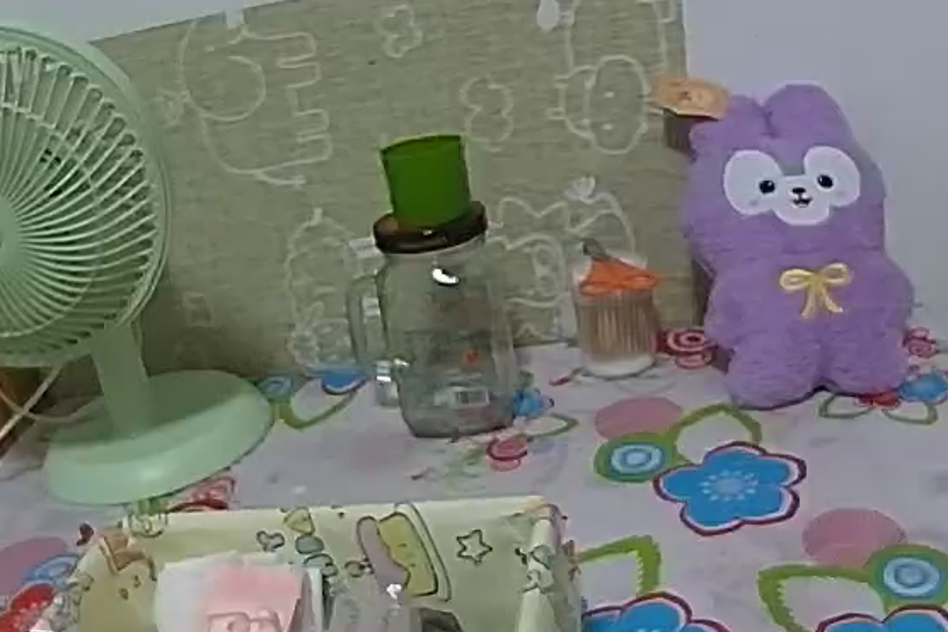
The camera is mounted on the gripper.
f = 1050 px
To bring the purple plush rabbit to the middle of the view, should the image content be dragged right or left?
left
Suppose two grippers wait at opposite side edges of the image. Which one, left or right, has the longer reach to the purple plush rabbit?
left
